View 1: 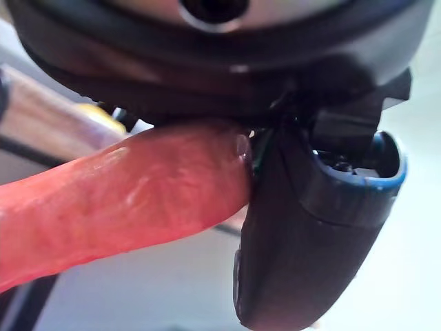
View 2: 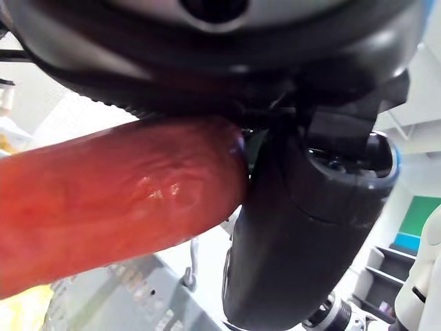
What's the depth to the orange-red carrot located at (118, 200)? 0.057 meters
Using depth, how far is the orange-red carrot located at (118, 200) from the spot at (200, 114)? 0.034 meters
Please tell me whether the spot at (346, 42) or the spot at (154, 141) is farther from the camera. the spot at (154, 141)
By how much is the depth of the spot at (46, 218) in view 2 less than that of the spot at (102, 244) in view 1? 0.020 meters
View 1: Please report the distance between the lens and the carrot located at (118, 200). 0.071 meters
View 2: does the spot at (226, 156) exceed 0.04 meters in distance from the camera yes
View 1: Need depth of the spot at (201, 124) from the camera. 0.068 meters
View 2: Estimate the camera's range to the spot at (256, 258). 0.064 meters
